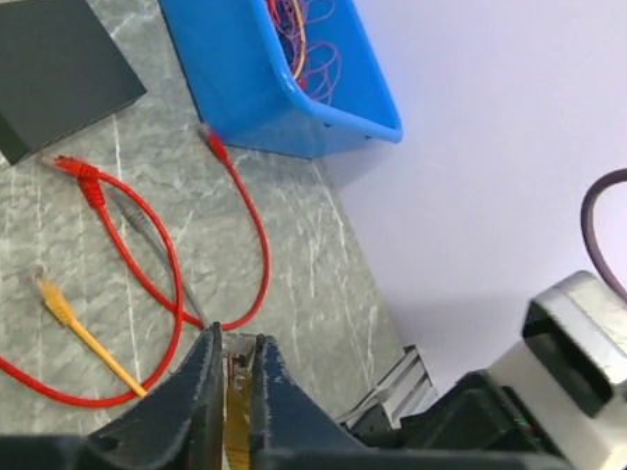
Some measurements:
1. what is distance of the surface at column 266, row 286 to the camera
In cm, please.
57
2. Which of the surface at column 279, row 114 and the surface at column 286, row 392 is the camera farther from?
surface at column 279, row 114
3. How much is the distance from the surface at column 507, row 287 to the surface at column 286, row 392? In cm, please.
73
